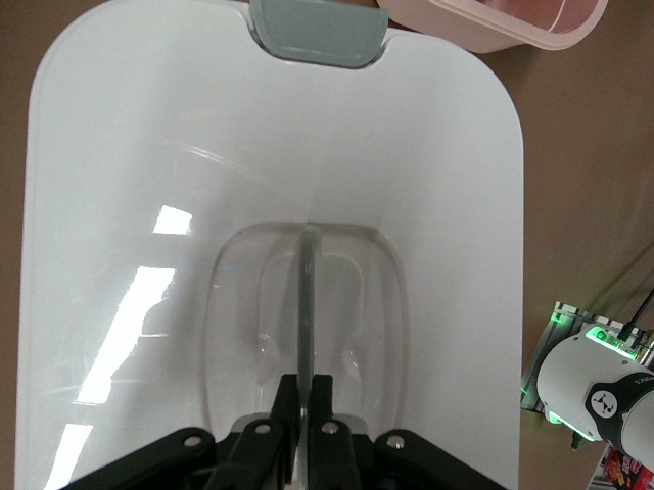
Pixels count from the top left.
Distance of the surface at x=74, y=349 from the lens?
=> 169 mm from the camera.
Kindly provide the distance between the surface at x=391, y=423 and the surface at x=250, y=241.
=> About 123 mm.
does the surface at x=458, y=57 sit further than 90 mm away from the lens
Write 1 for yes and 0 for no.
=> 1
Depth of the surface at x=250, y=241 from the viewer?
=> The surface at x=250, y=241 sits about 201 mm away.
